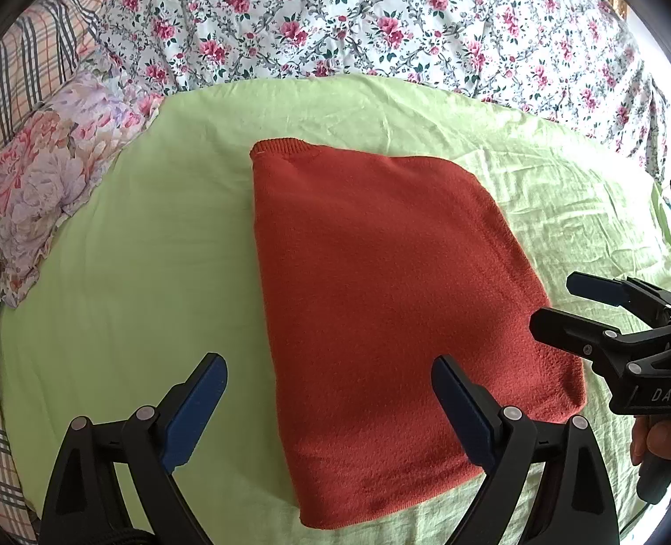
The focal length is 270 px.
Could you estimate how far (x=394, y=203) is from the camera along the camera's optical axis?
22.3 cm

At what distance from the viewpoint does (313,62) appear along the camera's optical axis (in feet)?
1.12

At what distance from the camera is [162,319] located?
0.674 feet

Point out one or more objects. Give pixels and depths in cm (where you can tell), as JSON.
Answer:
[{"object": "sweater", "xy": [378, 302], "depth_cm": 17.2}, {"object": "green sheet", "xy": [127, 266], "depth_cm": 23.1}, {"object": "floral pillow", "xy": [47, 178]}]

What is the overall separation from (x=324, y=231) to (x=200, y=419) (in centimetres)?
14.7

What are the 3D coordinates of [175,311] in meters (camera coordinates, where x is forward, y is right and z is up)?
(0.210, -0.142, -0.034)

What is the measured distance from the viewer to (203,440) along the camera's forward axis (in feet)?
0.51

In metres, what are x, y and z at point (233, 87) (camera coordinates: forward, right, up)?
(0.344, -0.162, 0.301)

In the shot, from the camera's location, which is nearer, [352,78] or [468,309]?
[468,309]

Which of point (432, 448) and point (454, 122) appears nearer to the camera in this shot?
point (432, 448)

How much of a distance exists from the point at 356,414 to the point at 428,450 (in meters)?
0.05

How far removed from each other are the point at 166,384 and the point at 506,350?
263 mm

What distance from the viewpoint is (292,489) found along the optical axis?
5.49 inches

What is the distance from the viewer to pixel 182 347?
0.636 ft

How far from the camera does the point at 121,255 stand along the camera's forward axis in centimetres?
23.8

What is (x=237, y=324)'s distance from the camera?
0.21 metres

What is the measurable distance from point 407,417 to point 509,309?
4.51 inches

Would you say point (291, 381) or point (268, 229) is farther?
point (268, 229)
